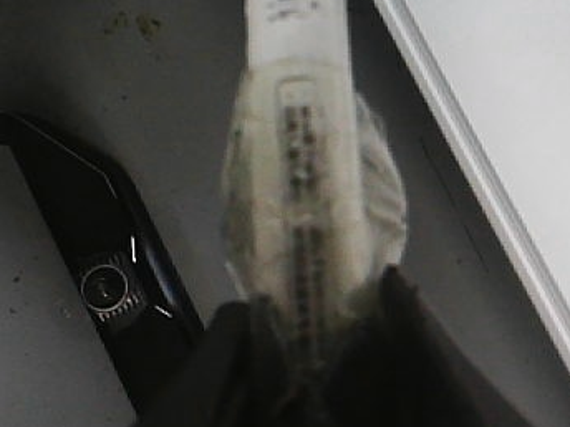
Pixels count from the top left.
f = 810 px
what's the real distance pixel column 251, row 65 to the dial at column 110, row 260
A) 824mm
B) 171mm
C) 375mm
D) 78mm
A
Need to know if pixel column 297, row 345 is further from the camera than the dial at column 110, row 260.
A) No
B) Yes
A
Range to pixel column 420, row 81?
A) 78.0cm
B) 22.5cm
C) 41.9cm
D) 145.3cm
C
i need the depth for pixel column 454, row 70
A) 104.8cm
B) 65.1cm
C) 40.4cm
C
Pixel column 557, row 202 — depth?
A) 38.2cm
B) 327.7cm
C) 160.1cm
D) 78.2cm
A
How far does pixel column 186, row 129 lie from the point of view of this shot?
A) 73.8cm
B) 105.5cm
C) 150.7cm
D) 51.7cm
B
